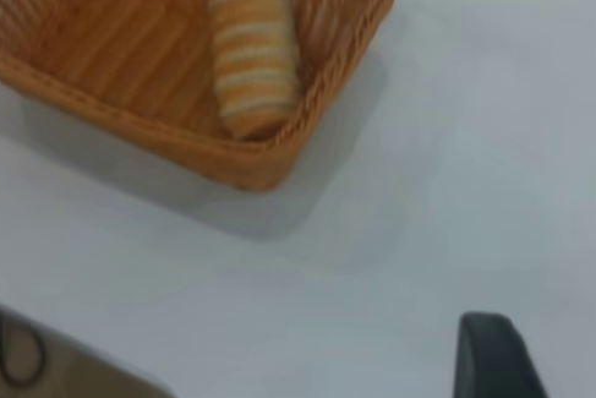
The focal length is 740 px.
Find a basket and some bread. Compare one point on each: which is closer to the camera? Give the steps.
Basket: pixel (75, 3), depth: about 62.1 cm
Bread: pixel (253, 41), depth: about 52.2 cm
Depths: 52.2 < 62.1
Closer: bread
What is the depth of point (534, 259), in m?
0.507
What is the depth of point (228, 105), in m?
0.520
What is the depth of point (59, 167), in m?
0.546
